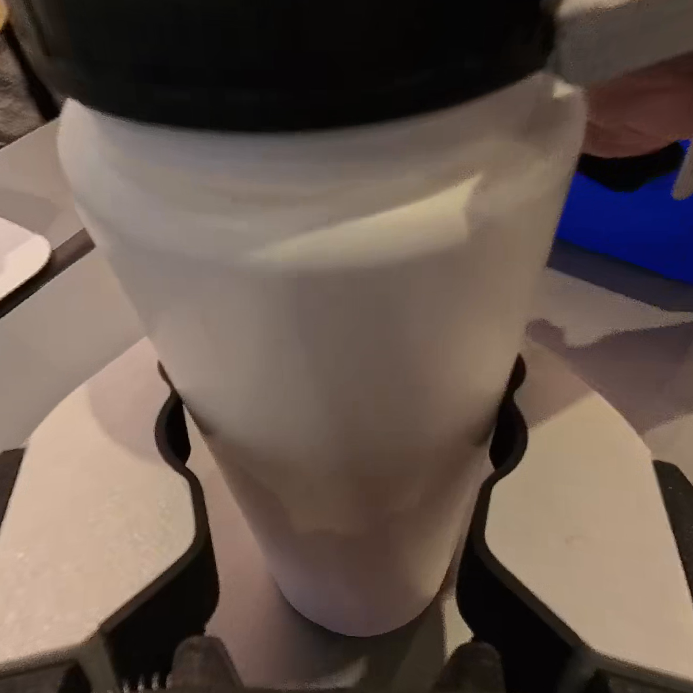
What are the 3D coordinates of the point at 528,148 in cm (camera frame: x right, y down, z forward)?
(2.0, -2.1, 5.7)

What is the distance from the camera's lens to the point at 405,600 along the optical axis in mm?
152

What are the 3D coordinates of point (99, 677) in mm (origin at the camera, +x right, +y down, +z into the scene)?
(-29, 39, 60)

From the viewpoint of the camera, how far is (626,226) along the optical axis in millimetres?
291

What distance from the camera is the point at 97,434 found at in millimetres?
90

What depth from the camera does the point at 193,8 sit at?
4.3cm

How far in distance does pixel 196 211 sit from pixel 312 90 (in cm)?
1.8

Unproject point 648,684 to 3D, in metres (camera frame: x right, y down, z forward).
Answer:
(0.034, 0.038, 0.057)

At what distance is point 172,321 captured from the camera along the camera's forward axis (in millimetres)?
72

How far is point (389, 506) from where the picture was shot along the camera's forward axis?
0.335 ft

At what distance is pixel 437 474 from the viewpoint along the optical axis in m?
0.100

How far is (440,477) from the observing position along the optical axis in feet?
0.333

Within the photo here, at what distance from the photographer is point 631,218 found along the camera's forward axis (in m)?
0.285
